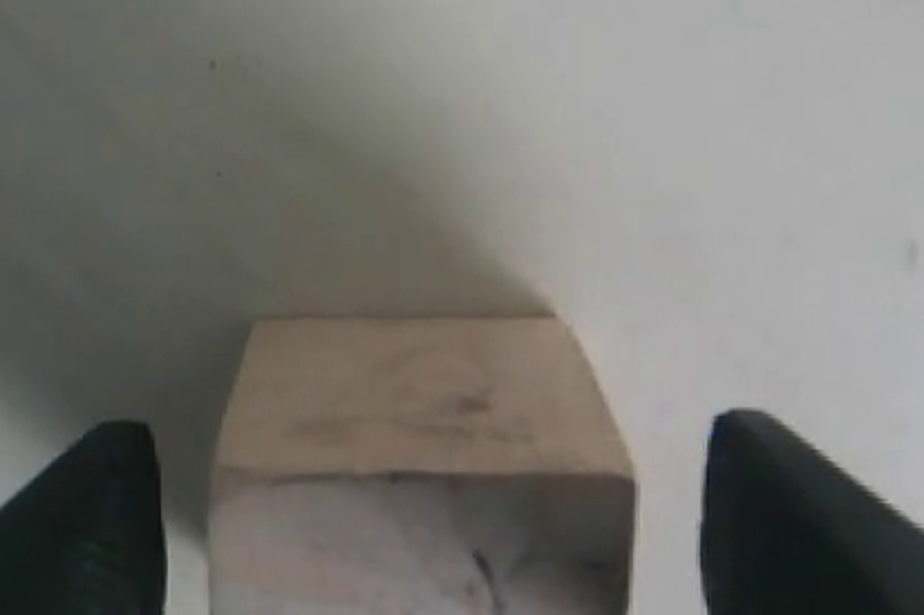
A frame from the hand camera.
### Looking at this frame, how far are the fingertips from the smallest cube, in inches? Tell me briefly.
It measures 0.7in.

